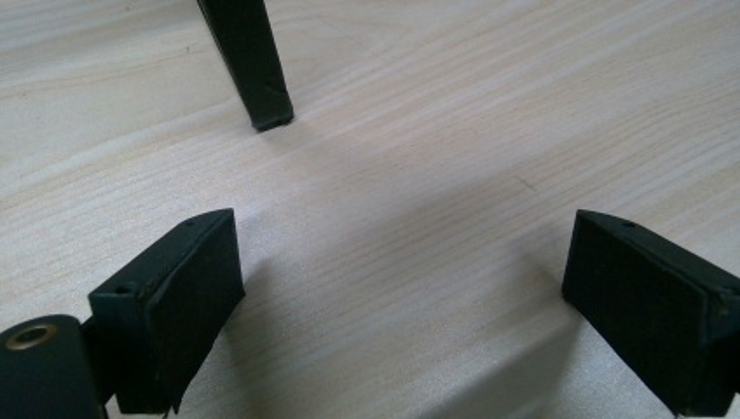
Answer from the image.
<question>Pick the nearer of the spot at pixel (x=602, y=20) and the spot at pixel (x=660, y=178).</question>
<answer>the spot at pixel (x=660, y=178)</answer>
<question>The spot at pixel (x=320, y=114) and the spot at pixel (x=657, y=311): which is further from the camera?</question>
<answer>the spot at pixel (x=320, y=114)</answer>
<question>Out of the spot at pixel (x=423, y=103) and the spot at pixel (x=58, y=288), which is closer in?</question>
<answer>the spot at pixel (x=58, y=288)</answer>
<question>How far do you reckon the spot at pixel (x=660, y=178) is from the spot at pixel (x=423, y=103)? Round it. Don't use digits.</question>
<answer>eleven centimetres</answer>
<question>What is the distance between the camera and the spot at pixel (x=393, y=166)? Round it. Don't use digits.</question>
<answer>sixteen centimetres</answer>
